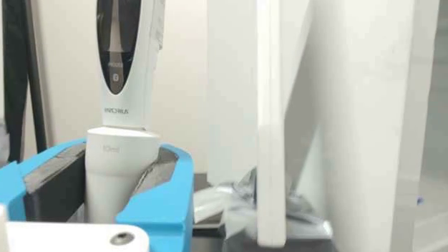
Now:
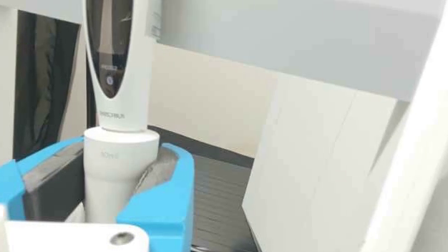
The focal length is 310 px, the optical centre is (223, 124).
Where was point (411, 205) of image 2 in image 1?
[270, 8]
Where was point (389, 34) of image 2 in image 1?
out of view
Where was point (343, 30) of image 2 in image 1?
out of view
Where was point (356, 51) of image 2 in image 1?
out of view
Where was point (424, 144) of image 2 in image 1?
out of view
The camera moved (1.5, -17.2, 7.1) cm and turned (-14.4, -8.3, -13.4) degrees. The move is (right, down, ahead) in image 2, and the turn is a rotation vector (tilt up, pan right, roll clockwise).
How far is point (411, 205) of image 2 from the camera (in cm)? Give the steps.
Same point in image 1: (270, 8)
Lens distortion: small
Corrected for the turn = (270, 8) rotated by (14.4, 8.3, 13.4) degrees = (368, -76)
Shift in y = -76 − 205 = -281 px
Pixels from centre = -76 − 124 = -200 px
Depth = (focal length × move down − pixels from centre × move ahead) ÷ shift = (310 × (-17.2) − (-200) × 7.1) ÷ (-281) = (-5332 − (-1420)) ÷ (-281) = -3912 ÷ (-281) = 13.9 cm
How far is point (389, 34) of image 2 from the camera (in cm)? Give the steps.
Same point in image 1: out of view, so can't triangulate
Estimated depth ≈ 14.0 cm
